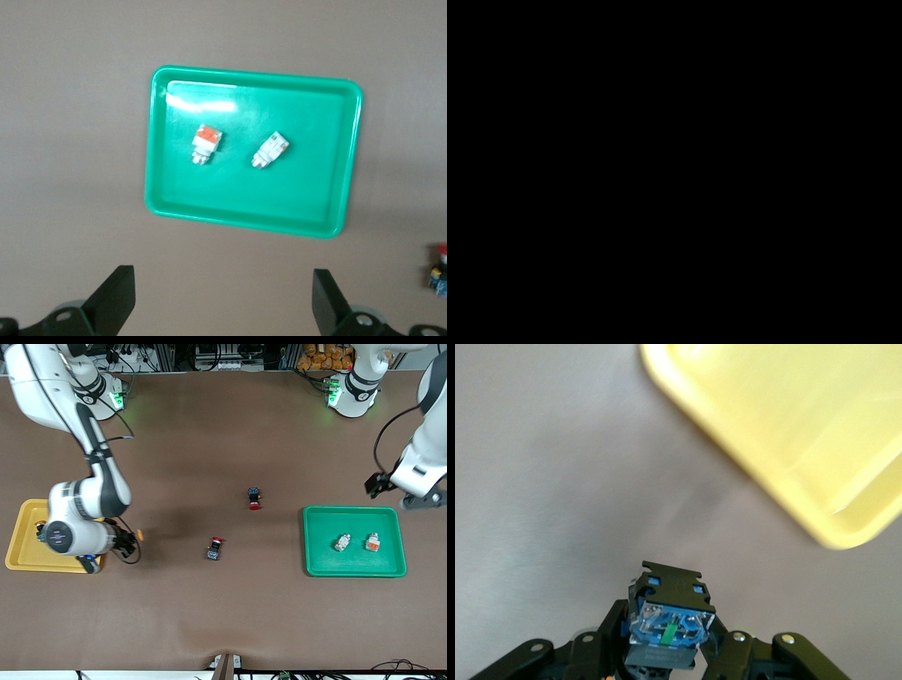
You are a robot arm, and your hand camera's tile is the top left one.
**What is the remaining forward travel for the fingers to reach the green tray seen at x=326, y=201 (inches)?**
13.6 in

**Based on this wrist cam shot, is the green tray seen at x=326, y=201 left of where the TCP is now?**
no

